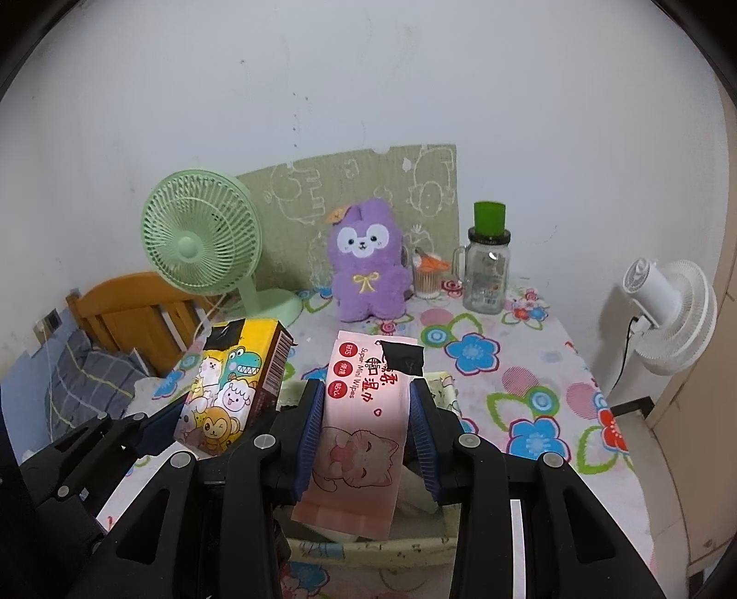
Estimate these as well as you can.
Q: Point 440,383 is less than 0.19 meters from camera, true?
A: No.
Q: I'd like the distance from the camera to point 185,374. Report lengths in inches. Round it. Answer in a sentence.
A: From where the picture was taken, point 185,374 is about 17 inches away.
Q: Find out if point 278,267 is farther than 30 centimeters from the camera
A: Yes.
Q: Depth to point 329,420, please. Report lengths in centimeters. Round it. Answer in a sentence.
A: Relative to the camera, point 329,420 sits at a depth of 11 centimeters.
